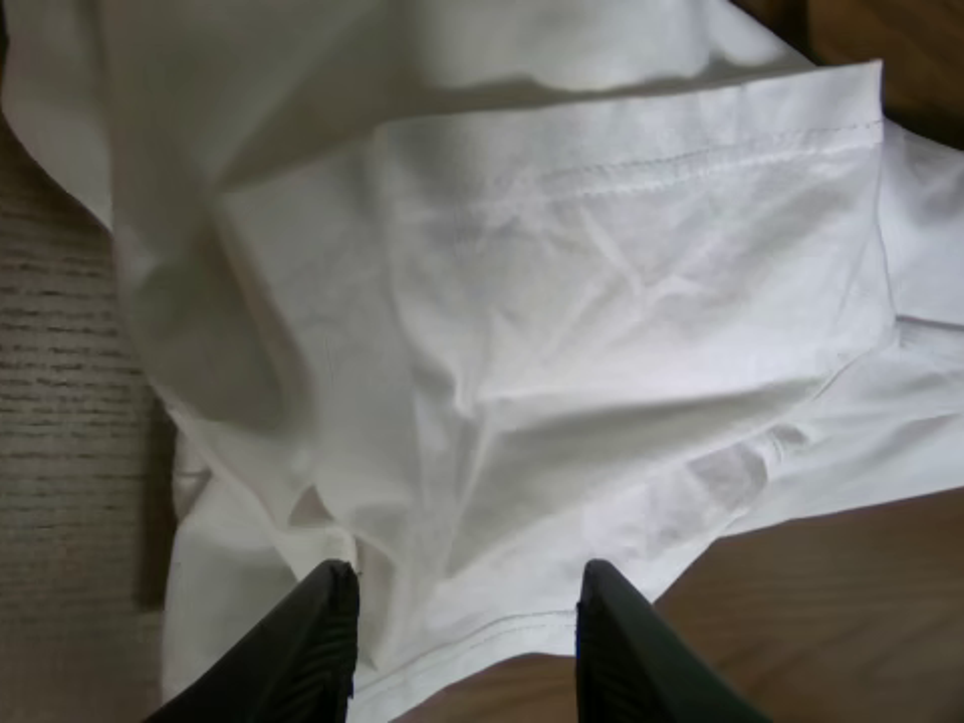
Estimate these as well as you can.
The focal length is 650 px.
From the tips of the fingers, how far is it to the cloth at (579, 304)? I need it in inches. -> 3.6 in
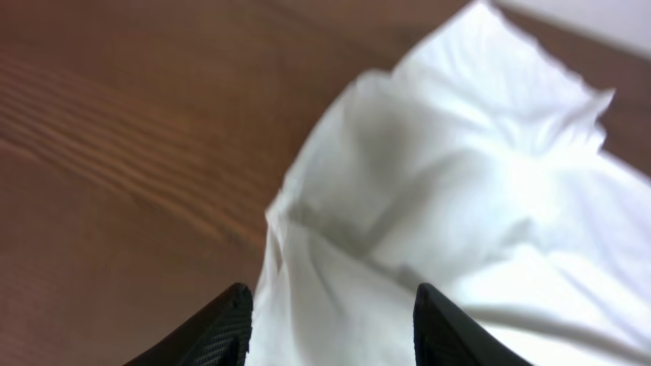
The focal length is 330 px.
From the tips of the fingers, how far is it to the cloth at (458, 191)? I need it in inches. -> 8.6 in
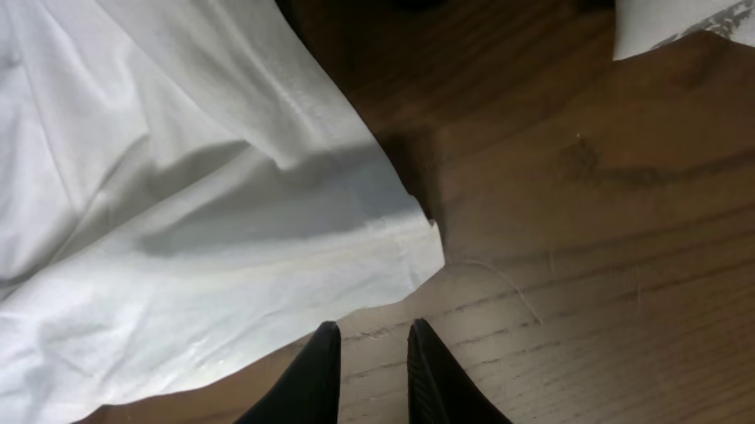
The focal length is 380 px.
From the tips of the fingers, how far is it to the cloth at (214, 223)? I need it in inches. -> 3.5 in
